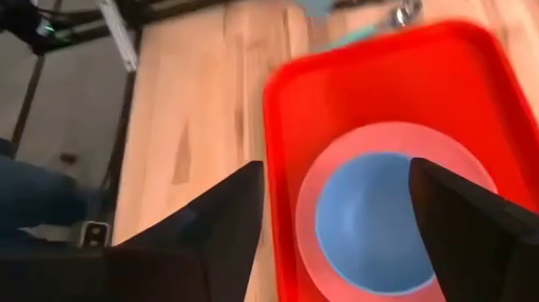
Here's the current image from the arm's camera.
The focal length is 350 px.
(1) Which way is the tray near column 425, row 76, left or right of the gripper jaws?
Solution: right
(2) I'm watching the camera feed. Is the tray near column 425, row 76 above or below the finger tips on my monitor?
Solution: above
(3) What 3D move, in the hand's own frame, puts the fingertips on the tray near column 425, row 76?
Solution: right by 166 millimetres, down by 69 millimetres and forward by 396 millimetres
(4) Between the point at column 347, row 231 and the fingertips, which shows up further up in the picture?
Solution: the fingertips
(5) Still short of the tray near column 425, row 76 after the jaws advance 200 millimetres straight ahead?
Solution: yes
